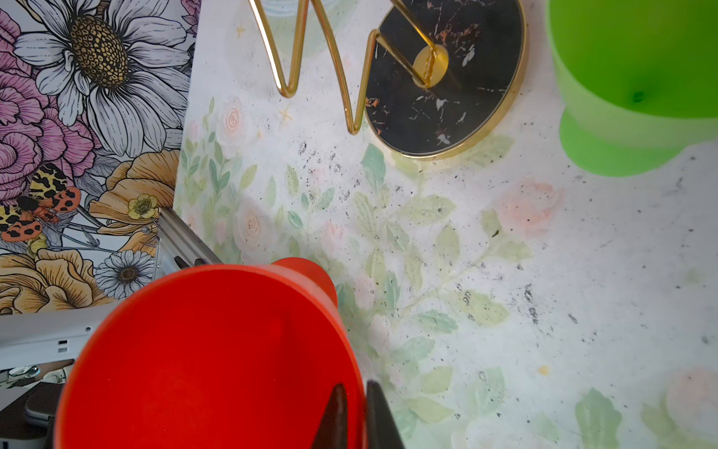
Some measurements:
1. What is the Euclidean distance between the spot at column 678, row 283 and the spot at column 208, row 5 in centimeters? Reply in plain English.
My estimate is 72.7 centimeters.
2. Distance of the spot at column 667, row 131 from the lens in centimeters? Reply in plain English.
Depth: 9.0 centimeters.
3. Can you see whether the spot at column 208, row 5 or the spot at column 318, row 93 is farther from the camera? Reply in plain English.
It's the spot at column 208, row 5.
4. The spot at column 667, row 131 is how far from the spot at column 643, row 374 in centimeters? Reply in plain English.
It's about 20.3 centimeters.
